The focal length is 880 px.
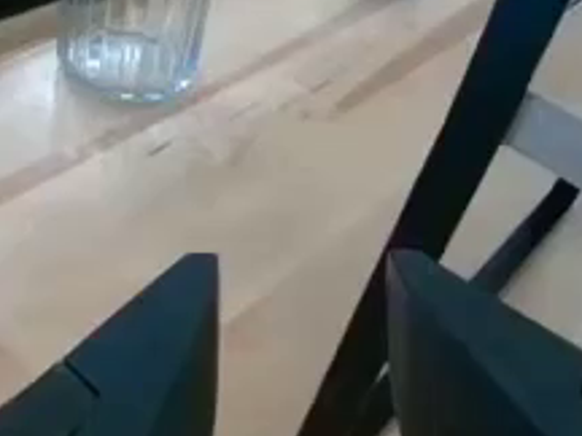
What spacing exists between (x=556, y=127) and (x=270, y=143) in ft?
0.74

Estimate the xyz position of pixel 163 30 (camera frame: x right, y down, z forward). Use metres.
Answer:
(-0.052, -0.076, 0.346)

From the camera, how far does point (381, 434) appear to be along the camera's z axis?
27.1cm

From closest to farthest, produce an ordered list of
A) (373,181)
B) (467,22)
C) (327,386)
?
(327,386)
(373,181)
(467,22)

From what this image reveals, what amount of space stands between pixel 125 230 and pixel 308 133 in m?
0.10

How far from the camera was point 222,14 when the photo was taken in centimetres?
43.5

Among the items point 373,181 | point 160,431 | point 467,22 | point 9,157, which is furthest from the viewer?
point 467,22

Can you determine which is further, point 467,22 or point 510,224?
point 467,22

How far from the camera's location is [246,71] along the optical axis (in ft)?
1.32

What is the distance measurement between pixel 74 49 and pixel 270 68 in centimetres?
9.8

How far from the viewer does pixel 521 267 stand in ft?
1.13

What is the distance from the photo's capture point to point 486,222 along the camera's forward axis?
360 millimetres

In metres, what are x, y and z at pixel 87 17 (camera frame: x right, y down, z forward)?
(-0.081, -0.080, 0.337)

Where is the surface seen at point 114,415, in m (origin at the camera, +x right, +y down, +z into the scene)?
(-0.013, 0.014, 0.064)

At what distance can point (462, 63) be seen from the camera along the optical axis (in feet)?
1.49

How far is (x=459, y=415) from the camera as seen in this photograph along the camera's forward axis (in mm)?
85

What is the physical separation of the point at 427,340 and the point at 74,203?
240 mm

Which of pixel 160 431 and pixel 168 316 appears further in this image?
pixel 168 316

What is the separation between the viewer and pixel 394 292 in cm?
10.4

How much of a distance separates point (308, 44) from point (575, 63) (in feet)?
0.94

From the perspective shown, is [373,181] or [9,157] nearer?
[9,157]

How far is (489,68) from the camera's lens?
0.481 ft
